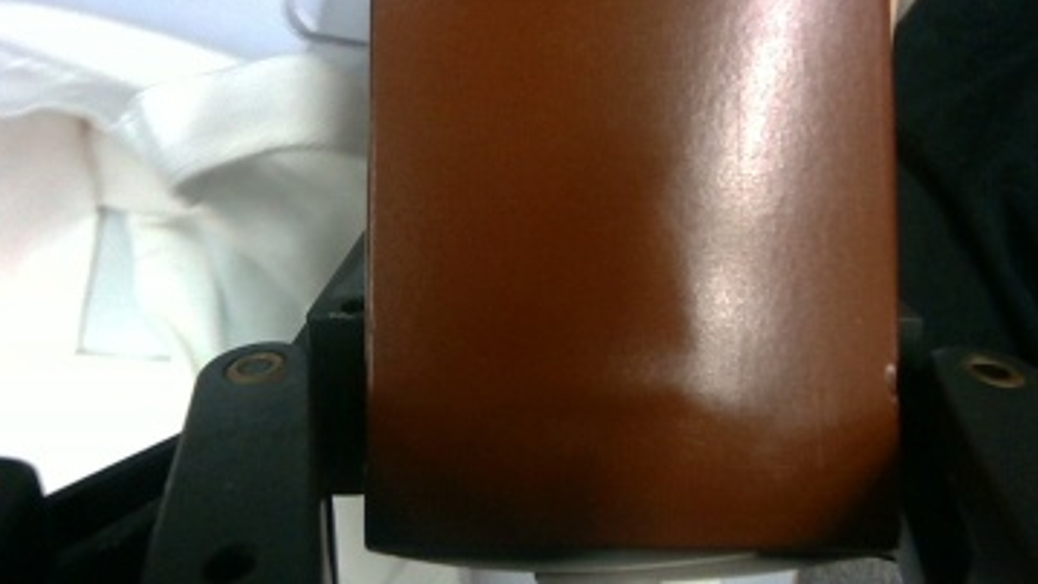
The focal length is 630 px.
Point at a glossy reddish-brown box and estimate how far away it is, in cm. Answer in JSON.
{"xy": [628, 221], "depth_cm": 7.0}
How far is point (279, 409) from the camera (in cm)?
6.6
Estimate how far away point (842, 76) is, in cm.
7.0
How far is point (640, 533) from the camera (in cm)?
7.0
